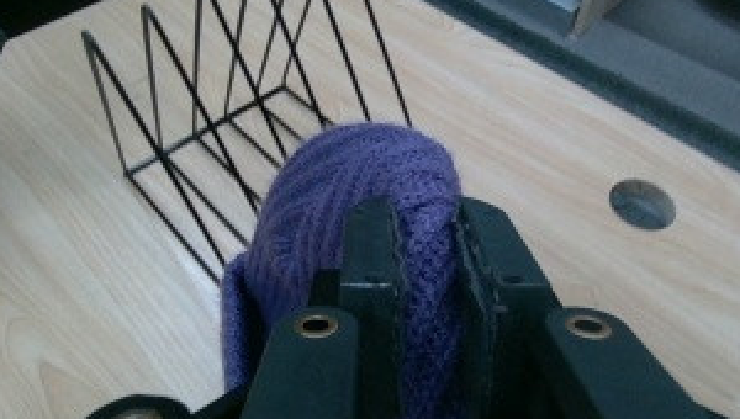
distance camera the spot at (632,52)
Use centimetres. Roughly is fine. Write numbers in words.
one hundred forty-four centimetres
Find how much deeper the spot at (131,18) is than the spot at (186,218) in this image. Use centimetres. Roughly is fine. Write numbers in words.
sixteen centimetres
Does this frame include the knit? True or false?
true
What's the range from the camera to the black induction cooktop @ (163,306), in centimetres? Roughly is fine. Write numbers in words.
not in frame
